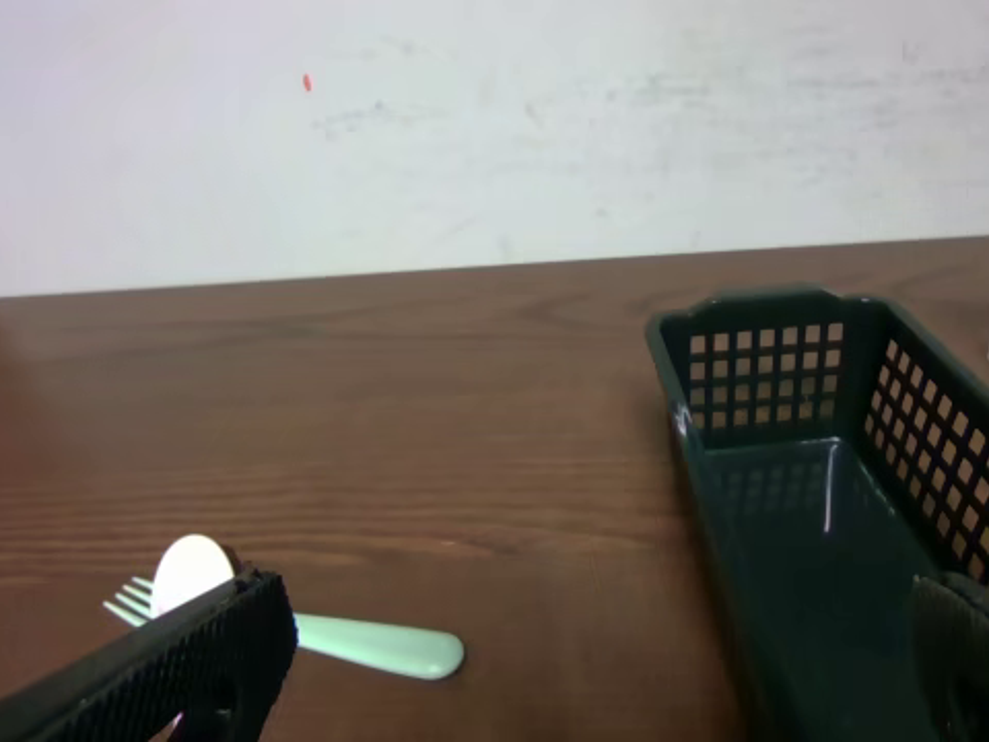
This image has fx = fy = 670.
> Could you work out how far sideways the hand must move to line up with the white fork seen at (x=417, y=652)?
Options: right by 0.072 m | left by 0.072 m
left by 0.072 m
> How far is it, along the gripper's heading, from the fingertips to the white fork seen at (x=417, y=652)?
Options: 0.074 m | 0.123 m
0.123 m
